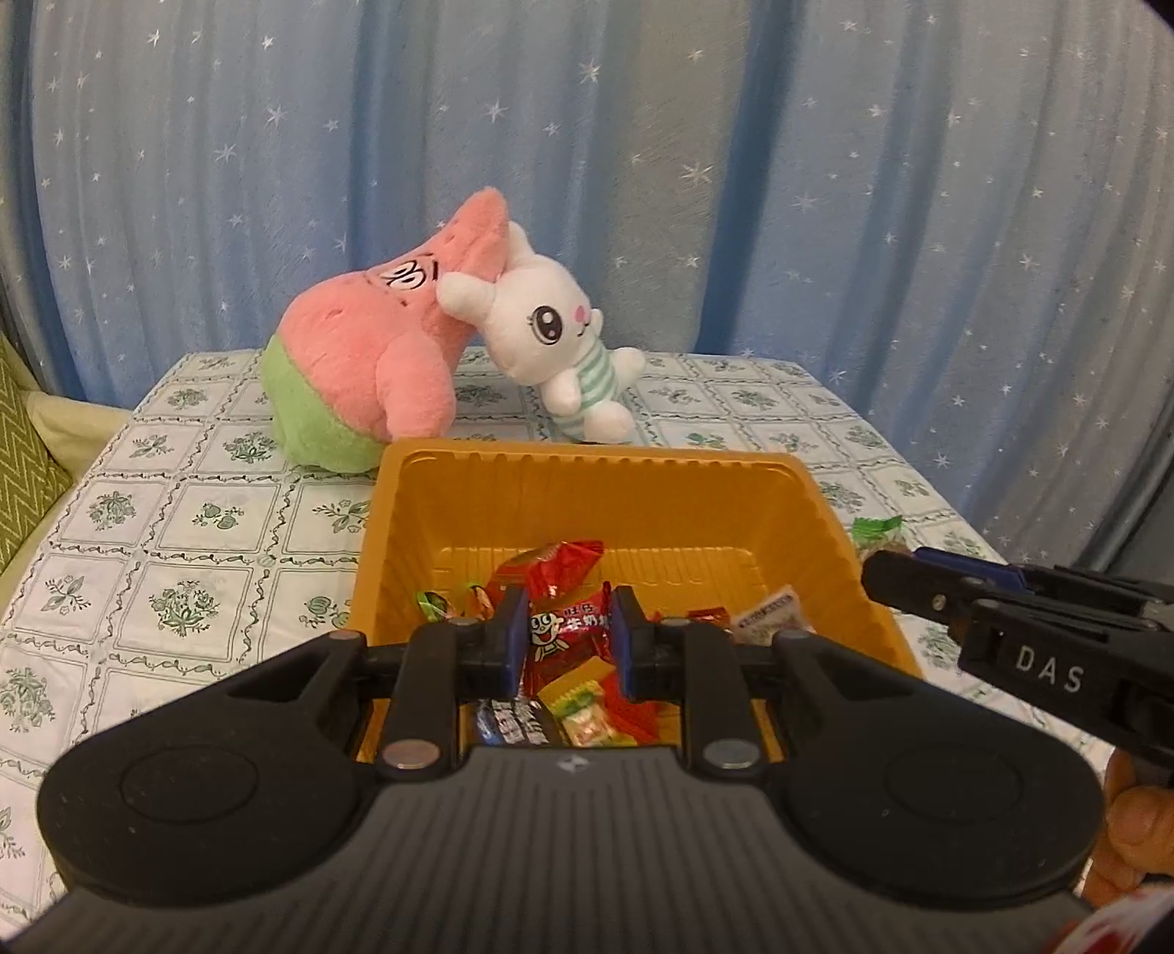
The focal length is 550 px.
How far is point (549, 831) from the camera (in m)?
0.05
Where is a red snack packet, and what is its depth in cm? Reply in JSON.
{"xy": [548, 571], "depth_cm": 29.2}
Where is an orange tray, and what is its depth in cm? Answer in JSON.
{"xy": [695, 528], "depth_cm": 35.6}
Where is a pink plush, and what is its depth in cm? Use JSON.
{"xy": [373, 343], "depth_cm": 33.5}
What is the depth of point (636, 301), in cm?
63.1
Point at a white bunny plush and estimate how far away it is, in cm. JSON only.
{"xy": [536, 319], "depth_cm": 38.1}
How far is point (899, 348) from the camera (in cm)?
71.6
